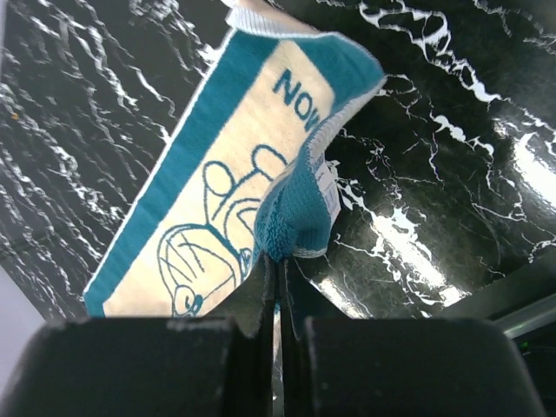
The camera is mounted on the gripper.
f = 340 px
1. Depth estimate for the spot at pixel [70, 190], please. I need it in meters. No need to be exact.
Roughly 0.59 meters.
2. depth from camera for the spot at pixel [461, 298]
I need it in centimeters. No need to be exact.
Roughly 32 centimeters.
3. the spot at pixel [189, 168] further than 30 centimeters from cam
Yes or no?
Yes.
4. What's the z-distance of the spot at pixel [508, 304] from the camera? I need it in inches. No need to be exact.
Roughly 12 inches.
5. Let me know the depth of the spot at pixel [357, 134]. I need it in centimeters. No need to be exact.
Roughly 32 centimeters.
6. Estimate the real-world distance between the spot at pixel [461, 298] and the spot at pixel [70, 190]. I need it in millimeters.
Roughly 614 millimeters.
